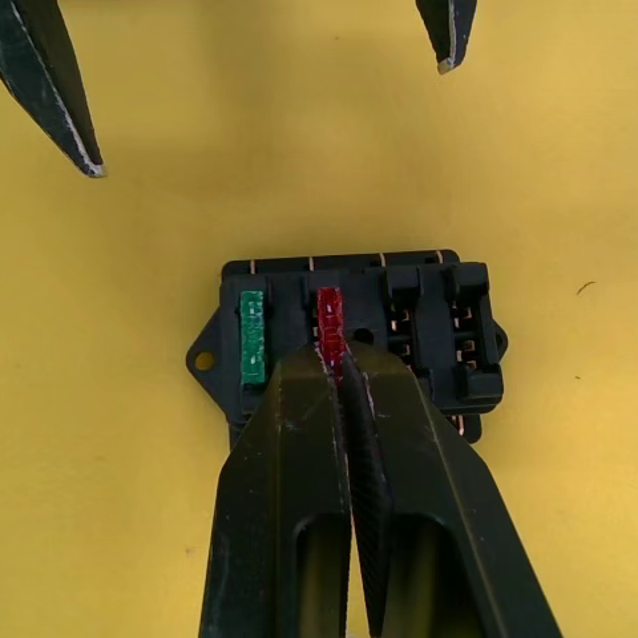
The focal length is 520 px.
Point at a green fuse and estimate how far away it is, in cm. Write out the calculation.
Location: (251, 306)
Endpoints: (251, 291), (253, 384)
Size in the image = √((253 − 251)² + (384 − 291)²) = 93 px
Actual size ≈ 2.1 cm
Distance from the camera = focal length × actual size ÷ size in the image = 520 × 2.1 ÷ 93 = 11.7 cm
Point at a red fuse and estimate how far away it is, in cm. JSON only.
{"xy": [331, 322], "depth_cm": 10.2}
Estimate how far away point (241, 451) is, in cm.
6.6
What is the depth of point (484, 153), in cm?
15.5
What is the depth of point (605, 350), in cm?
14.5
